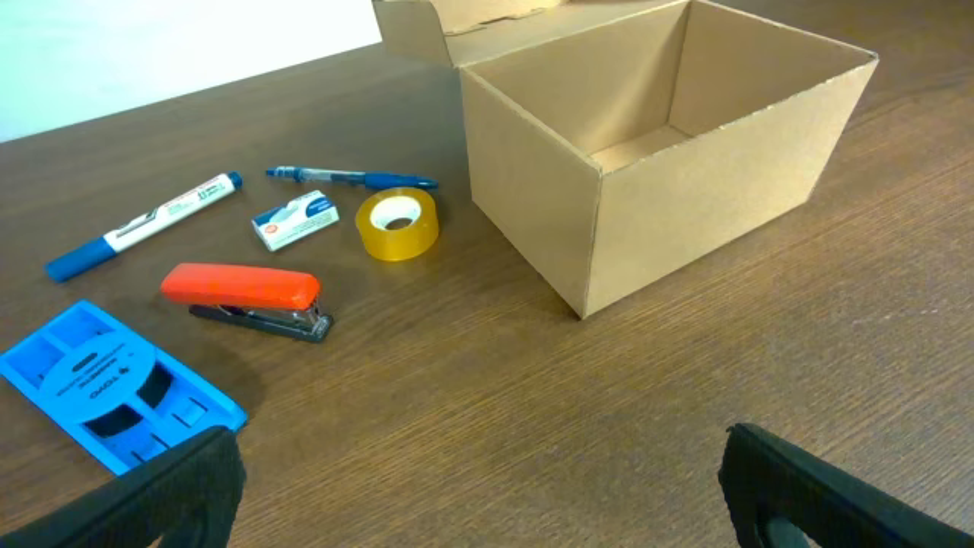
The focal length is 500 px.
> How far is the blue plastic case near (119, 395) from where the fingertips are? Report lengths in metres.
0.228
> Report fingertip-to-tape roll near (397, 221) range. Report lengths in metres.
0.252
